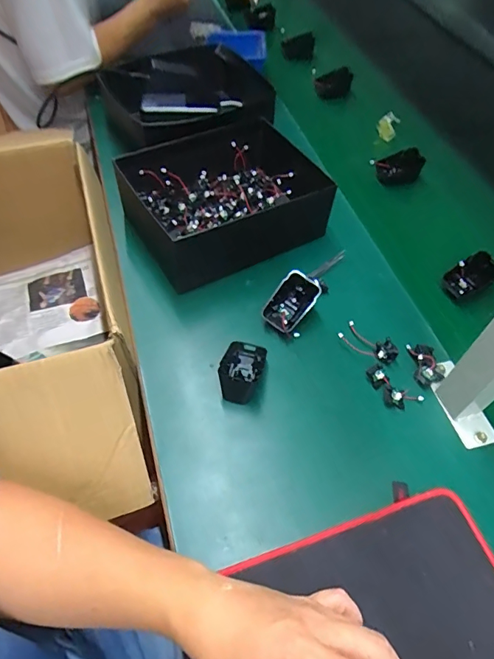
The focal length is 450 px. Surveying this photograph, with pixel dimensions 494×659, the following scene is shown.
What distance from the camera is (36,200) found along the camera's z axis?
648mm

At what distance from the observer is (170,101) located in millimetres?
723

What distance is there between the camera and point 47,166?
60.3 cm

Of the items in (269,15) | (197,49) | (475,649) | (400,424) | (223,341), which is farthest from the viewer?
(269,15)

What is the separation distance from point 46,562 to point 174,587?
10.0 cm

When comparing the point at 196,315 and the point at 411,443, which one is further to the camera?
the point at 196,315

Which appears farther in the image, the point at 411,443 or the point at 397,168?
the point at 397,168

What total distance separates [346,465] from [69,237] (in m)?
0.56

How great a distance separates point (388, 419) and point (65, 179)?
1.735 feet

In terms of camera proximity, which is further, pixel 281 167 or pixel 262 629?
pixel 281 167

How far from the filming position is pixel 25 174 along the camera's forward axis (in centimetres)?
59.9

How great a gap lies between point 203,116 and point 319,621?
24.33 inches

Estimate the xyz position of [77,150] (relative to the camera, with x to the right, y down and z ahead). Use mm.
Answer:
(-236, -249, 629)

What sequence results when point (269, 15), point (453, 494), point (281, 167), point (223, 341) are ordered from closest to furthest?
point (453, 494)
point (223, 341)
point (281, 167)
point (269, 15)

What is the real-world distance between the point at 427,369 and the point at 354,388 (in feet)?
0.27

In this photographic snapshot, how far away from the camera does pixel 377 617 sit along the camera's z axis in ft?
1.26

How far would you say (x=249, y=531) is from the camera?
421mm

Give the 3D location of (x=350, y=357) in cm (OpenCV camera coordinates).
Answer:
(11.9, 3.3, 51.9)

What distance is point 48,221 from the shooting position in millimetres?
690

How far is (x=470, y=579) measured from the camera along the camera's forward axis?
396mm

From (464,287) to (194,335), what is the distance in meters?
0.36

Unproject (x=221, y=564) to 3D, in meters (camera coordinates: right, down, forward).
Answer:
(-0.023, 0.209, 0.401)

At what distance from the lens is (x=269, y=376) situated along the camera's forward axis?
509mm
